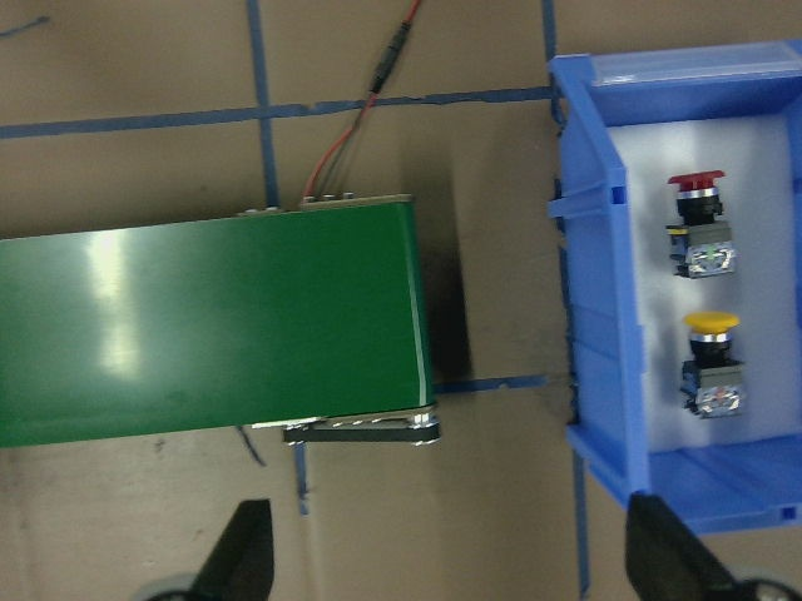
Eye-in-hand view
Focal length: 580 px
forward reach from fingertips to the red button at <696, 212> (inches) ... 11.2
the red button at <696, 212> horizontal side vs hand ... right
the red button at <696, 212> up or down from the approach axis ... up
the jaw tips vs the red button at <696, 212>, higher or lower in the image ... lower
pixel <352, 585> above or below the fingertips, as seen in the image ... below
